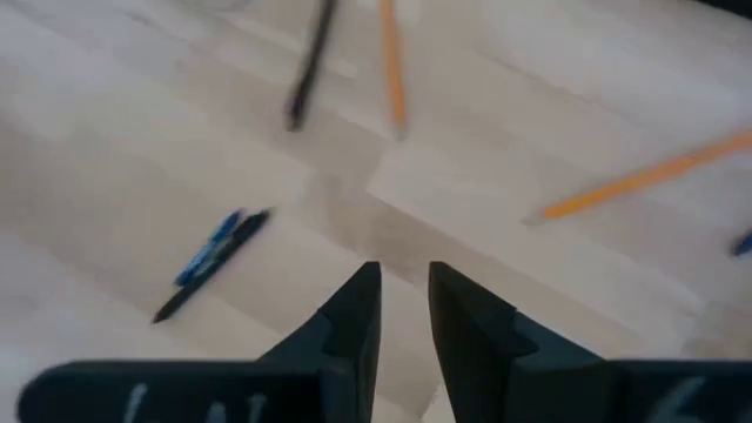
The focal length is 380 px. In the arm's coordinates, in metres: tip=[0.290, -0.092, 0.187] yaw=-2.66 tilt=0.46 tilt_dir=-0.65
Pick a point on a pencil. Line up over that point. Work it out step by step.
Pencil: pixel (677, 166)
Spot straight below the gripper: (440, 247)
Gap right in the picture ≈ 0.172 m
Gap up in the picture ≈ 0.060 m
Picture right, in the arm's axes = (cos(yaw), sin(yaw)) = (cos(-2.66), sin(-2.66)) = (-0.886, -0.463)
Picture up, in the arm's axes = (-sin(yaw), cos(yaw)) = (0.463, -0.886)
Move = gap right * picture right + gap up * picture up = 0.172 * (-0.886, -0.463) + 0.060 * (0.463, -0.886) = (-0.125, -0.133) m
Target = tip + move = (0.290, -0.092) + (-0.125, -0.133) = (0.165, -0.225) m
Length of the move = sqrt((-0.125)^2 + (-0.133)^2) = 0.183 m
Lined up to begin with (within 0.02 m)? 0.183 >= 0.02, so no
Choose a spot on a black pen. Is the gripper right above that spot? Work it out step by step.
Black pen: pixel (247, 229)
Spot straight below the gripper: (440, 247)
Gap right in the picture ≈ -0.166 m
Gap up in the picture ≈ 0.013 m
Picture right, in the arm's axes = (cos(yaw), sin(yaw)) = (cos(-2.66), sin(-2.66)) = (-0.886, -0.463)
Picture up, in the arm's axes = (-sin(yaw), cos(yaw)) = (0.463, -0.886)
Move = gap right * picture right + gap up * picture up = -0.166 * (-0.886, -0.463) + 0.013 * (0.463, -0.886) = (0.153, 0.065) m
Target = tip + move = (0.290, -0.092) + (0.153, 0.065) = (0.443, -0.027) m
Length of the move = sqrt(0.153^2 + 0.065^2) = 0.166 m
Lined up (within 0.02 m)? 0.166 >= 0.02, so no
